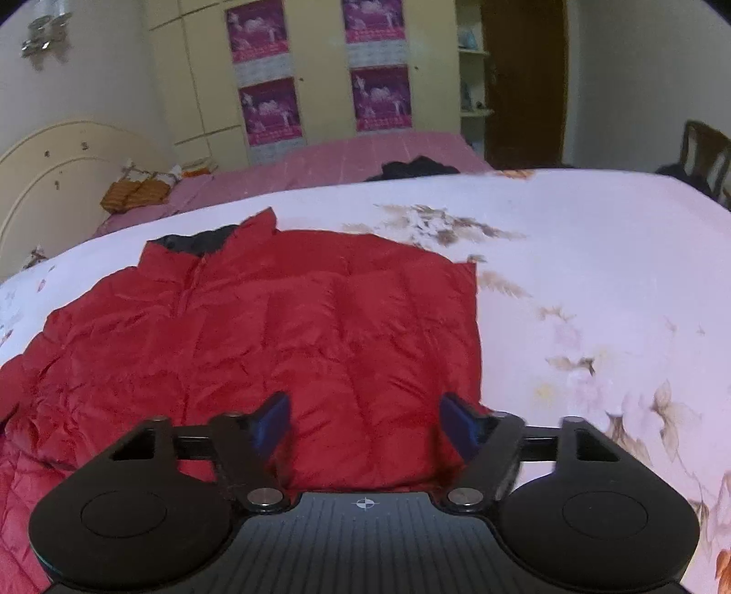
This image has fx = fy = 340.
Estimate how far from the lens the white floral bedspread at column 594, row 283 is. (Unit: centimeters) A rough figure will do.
28 cm.
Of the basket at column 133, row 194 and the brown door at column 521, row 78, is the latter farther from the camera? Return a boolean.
True
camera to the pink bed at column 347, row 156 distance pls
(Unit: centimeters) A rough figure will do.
151 cm.
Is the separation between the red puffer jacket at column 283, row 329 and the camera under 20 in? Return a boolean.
True
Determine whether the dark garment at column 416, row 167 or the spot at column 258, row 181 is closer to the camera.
The dark garment at column 416, row 167.
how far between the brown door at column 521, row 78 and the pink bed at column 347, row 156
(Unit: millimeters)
1955 mm.
